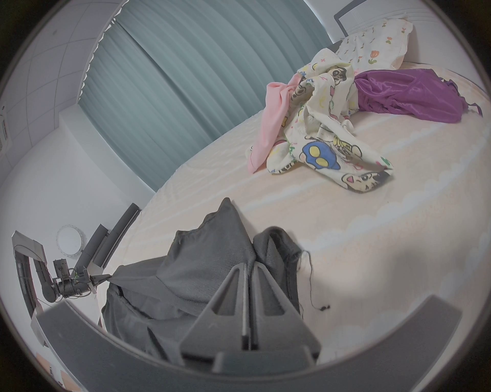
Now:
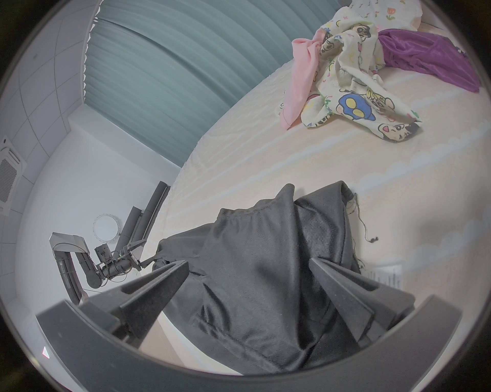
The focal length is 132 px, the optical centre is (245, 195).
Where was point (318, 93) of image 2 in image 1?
[285, 139]
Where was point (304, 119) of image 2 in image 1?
[268, 165]
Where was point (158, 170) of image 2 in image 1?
[132, 191]
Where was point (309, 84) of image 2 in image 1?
[277, 130]
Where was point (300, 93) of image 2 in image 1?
[266, 138]
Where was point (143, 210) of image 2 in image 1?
[109, 230]
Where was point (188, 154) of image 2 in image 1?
[165, 180]
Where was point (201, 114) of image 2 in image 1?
[183, 143]
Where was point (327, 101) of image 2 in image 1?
[291, 148]
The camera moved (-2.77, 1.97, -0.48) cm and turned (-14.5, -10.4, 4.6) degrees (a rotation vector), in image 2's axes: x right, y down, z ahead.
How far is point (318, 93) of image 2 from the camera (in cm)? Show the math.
Match in image 1: (285, 139)
Lens distortion: too large to triangulate
Estimated depth: about 15.8 cm
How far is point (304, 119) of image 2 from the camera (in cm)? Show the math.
Match in image 1: (268, 165)
Lens distortion: too large to triangulate
Estimated depth: about 18.7 cm
